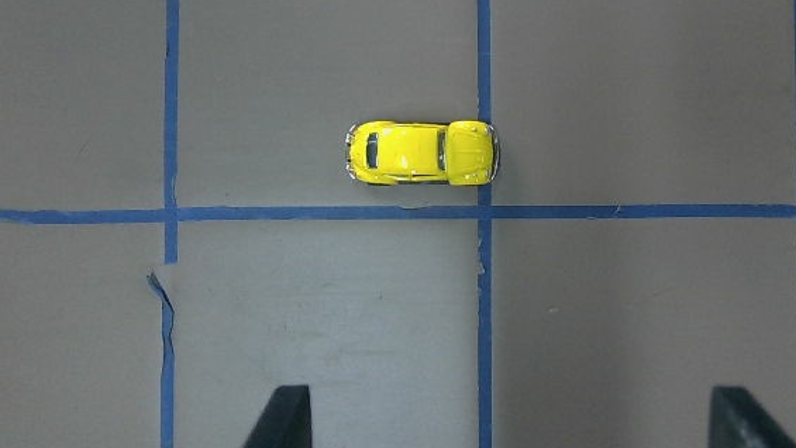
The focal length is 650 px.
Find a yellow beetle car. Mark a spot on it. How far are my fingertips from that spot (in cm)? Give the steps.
Where the fingertips would meet: at (505, 401), depth ≈ 16.0 cm
Yellow beetle car: at (386, 151), depth ≈ 46.3 cm
Forward = object depth − fingertip depth = 46.3 − 16.0 = 30.3 cm
Right of the fingertips ≈ -6.2 cm
Down from the fingertips ≈ -6.7 cm
Total distance = √(forward² + right² + down²) = √(30.3² + (-6.2)² + (-6.7)²) = 31.6 cm
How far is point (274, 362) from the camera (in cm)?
49.2
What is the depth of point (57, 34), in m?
0.50
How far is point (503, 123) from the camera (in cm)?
49.6
